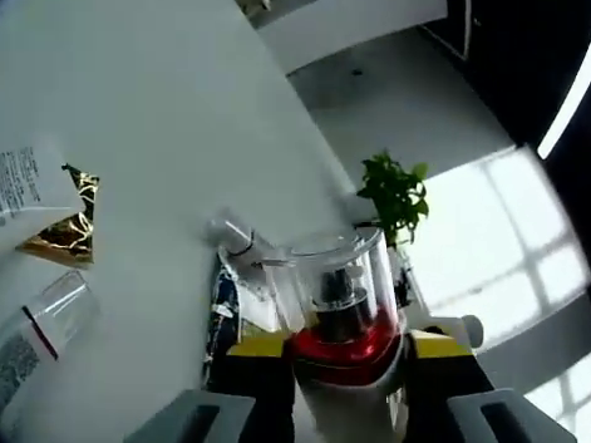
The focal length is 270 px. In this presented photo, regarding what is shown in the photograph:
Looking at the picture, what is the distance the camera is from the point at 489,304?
1.812 m

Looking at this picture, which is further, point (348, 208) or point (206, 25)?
point (348, 208)

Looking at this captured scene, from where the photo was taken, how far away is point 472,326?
199 millimetres

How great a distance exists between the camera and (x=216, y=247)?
0.257 metres

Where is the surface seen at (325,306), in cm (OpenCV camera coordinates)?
(0.9, 2.8, 8.5)

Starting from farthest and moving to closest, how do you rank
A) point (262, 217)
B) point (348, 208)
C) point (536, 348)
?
point (536, 348) → point (348, 208) → point (262, 217)

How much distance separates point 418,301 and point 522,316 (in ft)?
3.457

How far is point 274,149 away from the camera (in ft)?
1.791

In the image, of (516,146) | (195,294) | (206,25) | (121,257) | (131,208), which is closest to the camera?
(121,257)

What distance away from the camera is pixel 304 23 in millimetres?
2060

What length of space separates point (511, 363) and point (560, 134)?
204.5cm

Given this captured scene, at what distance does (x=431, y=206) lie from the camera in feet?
7.372

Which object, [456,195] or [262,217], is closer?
[262,217]

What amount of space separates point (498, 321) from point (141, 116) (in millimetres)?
2646

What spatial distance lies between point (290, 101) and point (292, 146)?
0.337 meters

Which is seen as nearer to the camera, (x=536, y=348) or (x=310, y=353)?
(x=310, y=353)

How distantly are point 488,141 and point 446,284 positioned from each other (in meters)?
1.549

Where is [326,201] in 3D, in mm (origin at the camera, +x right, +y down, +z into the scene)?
(97, -62, 819)

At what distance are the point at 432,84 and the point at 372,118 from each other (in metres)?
0.875

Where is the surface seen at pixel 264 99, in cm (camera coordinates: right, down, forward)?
(-8.7, -29.8, 60.8)

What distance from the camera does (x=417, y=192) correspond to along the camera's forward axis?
102.8 cm

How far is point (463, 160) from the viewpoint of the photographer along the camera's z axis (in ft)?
7.162

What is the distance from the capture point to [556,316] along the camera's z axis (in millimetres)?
1406
